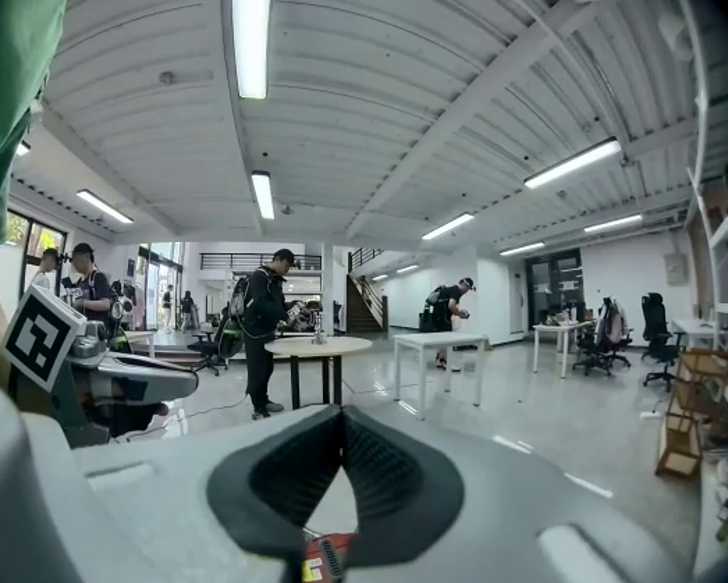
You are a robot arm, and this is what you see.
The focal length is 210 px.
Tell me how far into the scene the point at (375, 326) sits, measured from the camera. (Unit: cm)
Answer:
533.4 centimeters.
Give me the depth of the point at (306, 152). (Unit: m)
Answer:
2.126 meters.
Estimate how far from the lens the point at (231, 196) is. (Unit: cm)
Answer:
274.3 centimeters.
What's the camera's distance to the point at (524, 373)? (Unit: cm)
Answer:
275.6 centimeters.
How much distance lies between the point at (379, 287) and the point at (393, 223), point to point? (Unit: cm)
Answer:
200.0 centimeters.
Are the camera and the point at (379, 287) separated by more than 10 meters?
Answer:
No.
